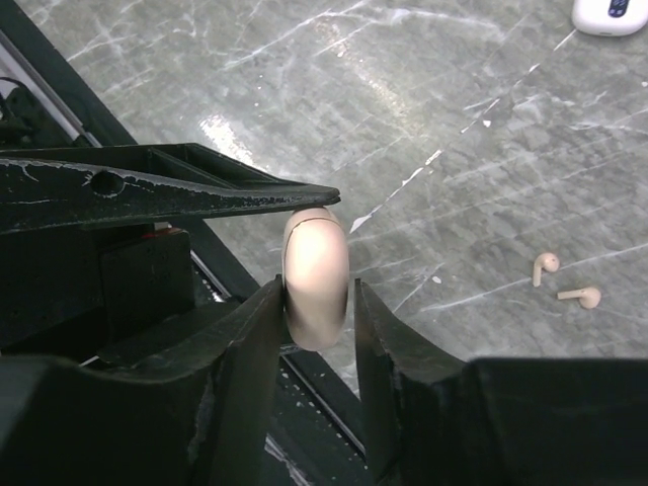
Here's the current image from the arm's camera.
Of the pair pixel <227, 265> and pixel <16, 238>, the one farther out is pixel <227, 265>.
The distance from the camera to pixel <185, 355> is 3.1 inches.
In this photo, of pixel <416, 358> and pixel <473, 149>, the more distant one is pixel <473, 149>.
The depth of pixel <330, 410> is 15.7 inches.
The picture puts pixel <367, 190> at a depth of 14.4 inches.
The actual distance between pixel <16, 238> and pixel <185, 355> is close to 3.5 inches.
